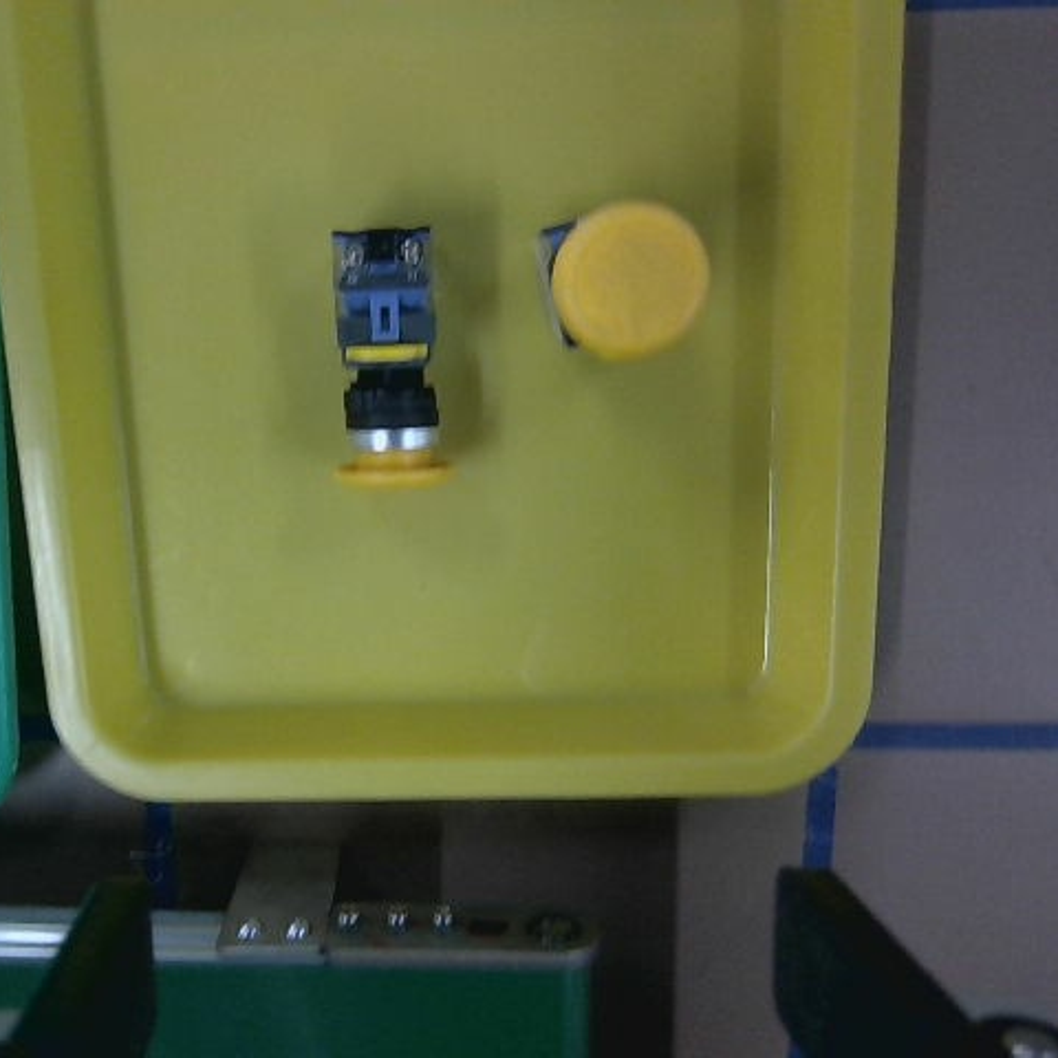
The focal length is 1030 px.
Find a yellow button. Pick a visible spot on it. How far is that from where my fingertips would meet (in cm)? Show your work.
Where the fingertips would meet: pixel (456, 898), depth ≈ 16.0 cm
Yellow button: pixel (629, 265), depth ≈ 25.6 cm
Forward = object depth - fingertip depth = 25.6 - 16.0 = 9.6 cm
Right of the fingertips ≈ 5.0 cm
Down from the fingertips ≈ -12.4 cm
Distance = √(forward² + right² + down²) = √(9.6² + 5.0² + (-12.4)²) = 16.5 cm
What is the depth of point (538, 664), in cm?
35.1
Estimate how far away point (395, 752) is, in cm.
33.5
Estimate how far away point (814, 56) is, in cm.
29.9
